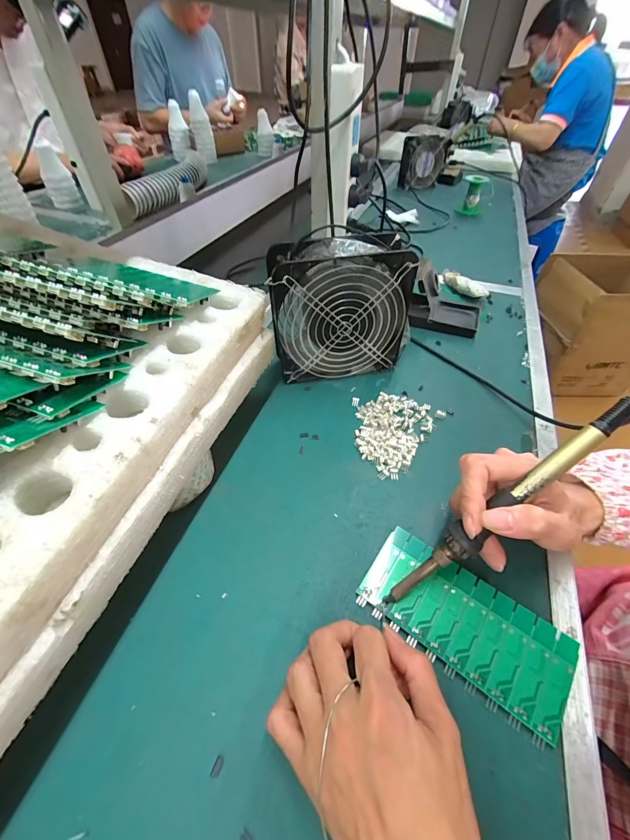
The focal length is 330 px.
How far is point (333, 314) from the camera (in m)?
0.35
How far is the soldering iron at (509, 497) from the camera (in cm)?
21.5
